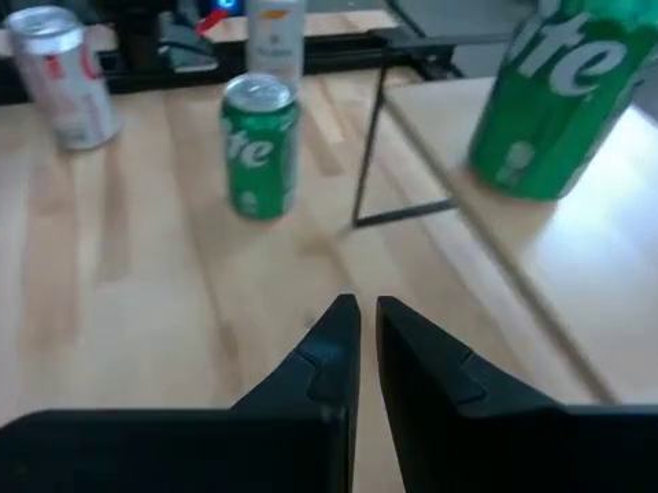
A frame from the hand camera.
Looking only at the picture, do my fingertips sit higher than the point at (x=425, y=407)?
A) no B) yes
B
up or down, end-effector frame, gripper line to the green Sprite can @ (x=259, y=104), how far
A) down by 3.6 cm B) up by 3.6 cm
B
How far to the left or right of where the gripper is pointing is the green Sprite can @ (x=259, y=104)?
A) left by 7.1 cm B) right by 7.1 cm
A
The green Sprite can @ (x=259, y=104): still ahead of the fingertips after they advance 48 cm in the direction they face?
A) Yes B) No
B
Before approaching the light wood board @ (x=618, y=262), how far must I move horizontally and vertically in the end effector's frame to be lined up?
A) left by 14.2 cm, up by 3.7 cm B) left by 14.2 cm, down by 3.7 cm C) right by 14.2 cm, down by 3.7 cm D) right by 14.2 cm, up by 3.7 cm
C
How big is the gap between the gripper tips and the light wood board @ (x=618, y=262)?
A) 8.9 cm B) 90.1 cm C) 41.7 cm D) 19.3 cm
D
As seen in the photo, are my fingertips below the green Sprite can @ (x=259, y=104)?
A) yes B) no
A
